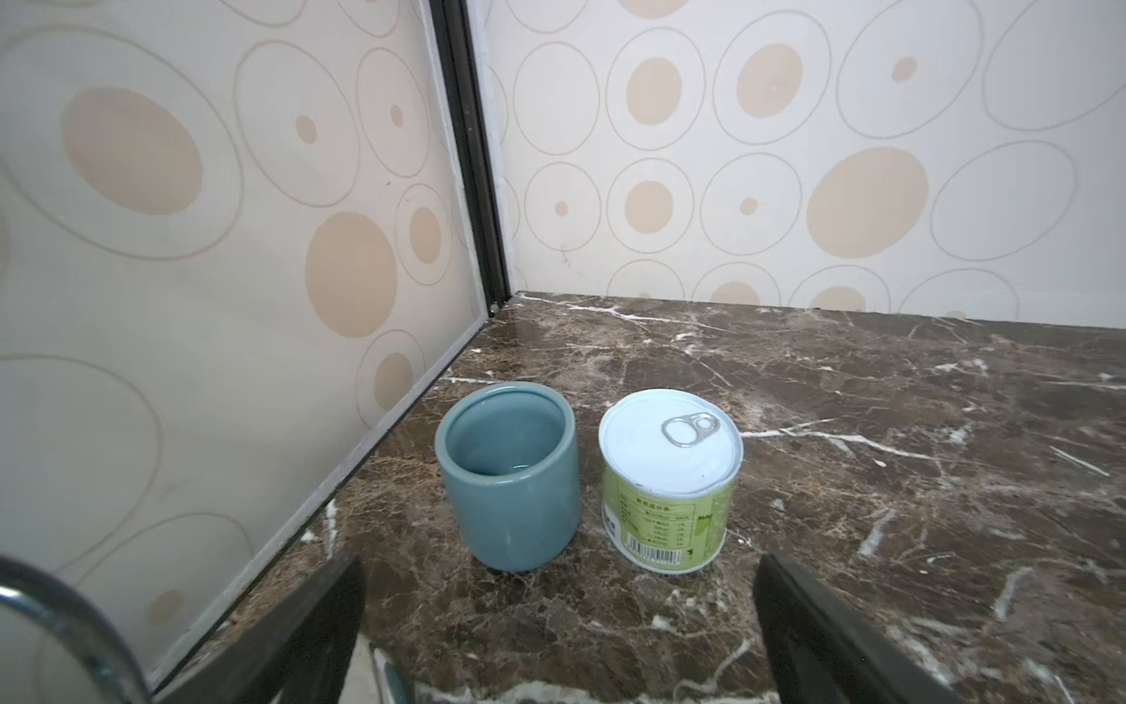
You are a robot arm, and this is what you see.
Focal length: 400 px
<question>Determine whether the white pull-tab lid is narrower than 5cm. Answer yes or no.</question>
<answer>No</answer>
